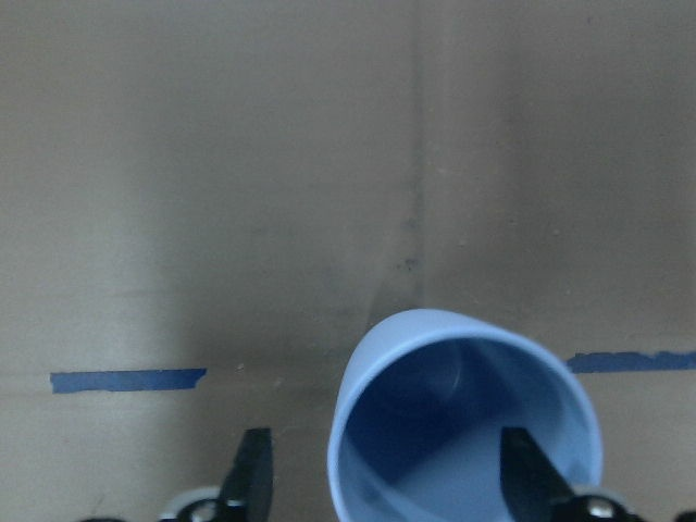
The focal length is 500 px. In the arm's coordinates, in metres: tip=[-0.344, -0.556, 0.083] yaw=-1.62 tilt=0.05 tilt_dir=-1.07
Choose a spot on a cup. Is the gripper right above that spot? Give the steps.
Cup: pixel (436, 380)
Going straight down, the gripper lands at: (370, 370)
Error right in the picture ≈ 0.032 m
Error up in the picture ≈ -0.005 m
Picture right, in the arm's axes = (cos(yaw), sin(yaw)) = (cos(-1.62), sin(-1.62)) = (-0.049, -0.999)
Picture up, in the arm's axes = (-sin(yaw), cos(yaw)) = (0.999, -0.049)
Move = error right · picture right + error up · picture up = 0.032 · (-0.049, -0.999) + (-0.005) · (0.999, -0.049) = (-0.007, -0.032) m
Target = tip + move = (-0.344, -0.556) + (-0.007, -0.032) = (-0.351, -0.588) m
Length of the move = √((-0.007)² + (-0.032)²) = 0.033 m
Lined up (within 0.02 m)? 0.033 ≥ 0.02, so no
